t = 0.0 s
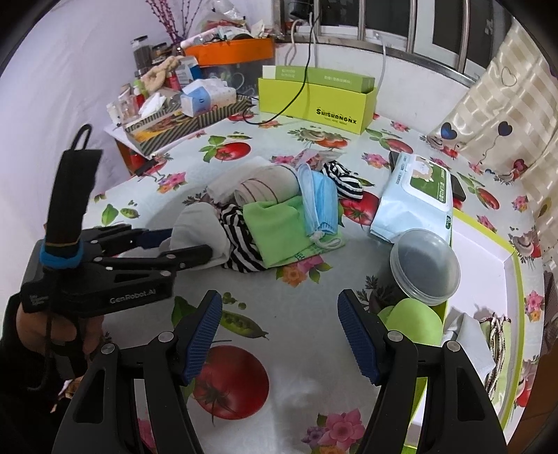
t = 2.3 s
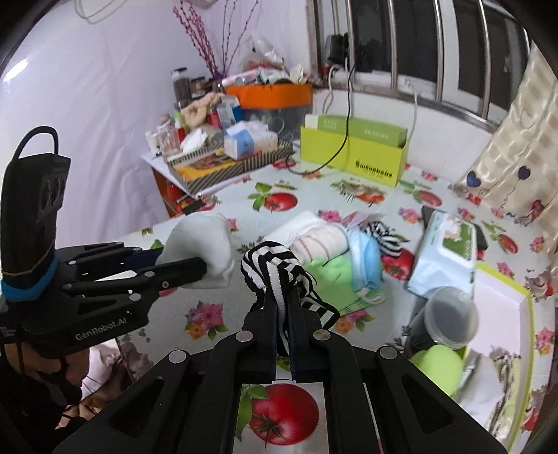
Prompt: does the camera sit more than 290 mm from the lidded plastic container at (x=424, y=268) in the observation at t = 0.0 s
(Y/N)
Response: N

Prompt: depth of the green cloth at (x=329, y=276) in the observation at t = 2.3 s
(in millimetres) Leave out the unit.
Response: 245

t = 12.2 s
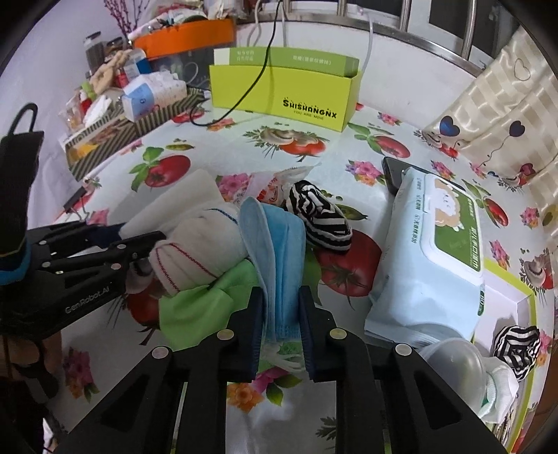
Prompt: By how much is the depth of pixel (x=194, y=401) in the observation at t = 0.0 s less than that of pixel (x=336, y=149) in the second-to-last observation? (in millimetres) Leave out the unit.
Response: 347

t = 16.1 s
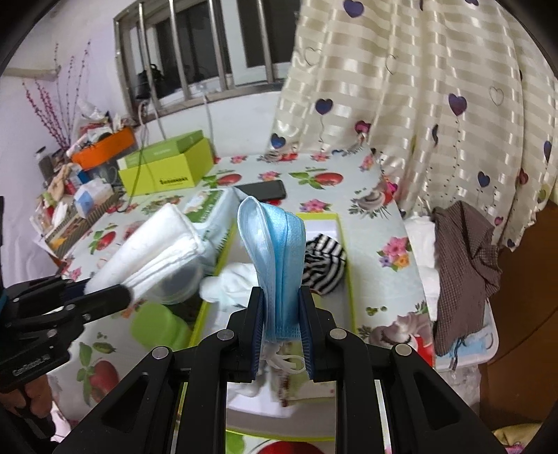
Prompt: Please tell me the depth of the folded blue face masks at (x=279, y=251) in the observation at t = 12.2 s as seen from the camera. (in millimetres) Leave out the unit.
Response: 114

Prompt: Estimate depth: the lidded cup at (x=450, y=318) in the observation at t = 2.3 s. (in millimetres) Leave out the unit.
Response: 150

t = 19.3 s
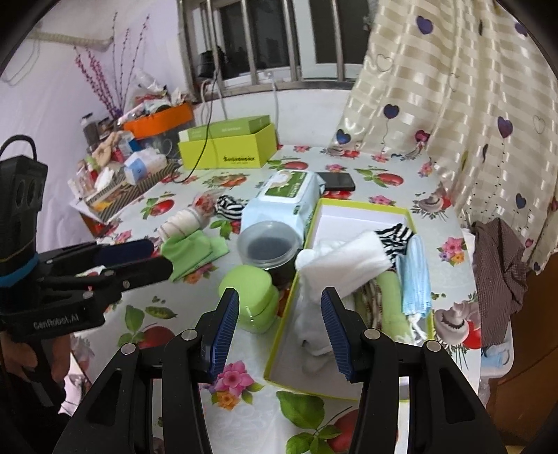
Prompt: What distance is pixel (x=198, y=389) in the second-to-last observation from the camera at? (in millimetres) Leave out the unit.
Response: 50

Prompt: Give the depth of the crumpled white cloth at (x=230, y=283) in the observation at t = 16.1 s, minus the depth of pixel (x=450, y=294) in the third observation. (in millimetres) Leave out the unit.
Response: 97

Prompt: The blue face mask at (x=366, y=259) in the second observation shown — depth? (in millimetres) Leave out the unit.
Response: 249

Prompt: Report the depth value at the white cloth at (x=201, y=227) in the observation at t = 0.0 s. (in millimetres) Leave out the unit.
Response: 186

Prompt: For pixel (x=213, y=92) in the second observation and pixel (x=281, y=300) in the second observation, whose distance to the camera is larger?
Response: pixel (x=213, y=92) in the second observation

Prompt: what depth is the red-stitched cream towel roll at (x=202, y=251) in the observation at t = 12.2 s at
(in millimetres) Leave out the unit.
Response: 131

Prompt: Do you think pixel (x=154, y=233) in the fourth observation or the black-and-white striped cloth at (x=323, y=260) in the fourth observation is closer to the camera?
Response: pixel (x=154, y=233) in the fourth observation

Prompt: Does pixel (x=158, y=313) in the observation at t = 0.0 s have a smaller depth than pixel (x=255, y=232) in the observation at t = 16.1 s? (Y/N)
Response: N

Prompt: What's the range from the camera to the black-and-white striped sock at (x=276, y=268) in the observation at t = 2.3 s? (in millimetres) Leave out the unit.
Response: 123

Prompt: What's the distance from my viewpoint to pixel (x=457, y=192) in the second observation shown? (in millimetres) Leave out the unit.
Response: 425

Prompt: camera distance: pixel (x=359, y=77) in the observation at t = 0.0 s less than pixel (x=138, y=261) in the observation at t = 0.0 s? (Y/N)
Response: N

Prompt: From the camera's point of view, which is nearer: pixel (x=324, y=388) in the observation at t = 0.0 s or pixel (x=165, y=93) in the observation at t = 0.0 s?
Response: pixel (x=324, y=388) in the observation at t = 0.0 s

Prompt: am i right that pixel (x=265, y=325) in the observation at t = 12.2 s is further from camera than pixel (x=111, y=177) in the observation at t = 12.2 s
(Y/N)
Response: N

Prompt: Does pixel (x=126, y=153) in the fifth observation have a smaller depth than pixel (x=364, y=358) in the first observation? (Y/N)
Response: N

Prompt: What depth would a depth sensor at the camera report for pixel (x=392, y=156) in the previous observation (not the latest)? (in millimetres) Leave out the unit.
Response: 510

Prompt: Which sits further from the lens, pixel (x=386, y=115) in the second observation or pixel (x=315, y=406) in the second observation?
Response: pixel (x=386, y=115) in the second observation

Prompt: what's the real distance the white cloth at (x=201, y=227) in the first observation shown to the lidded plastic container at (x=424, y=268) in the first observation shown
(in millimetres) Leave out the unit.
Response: 198

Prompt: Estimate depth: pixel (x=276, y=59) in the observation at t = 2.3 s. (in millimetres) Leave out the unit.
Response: 543

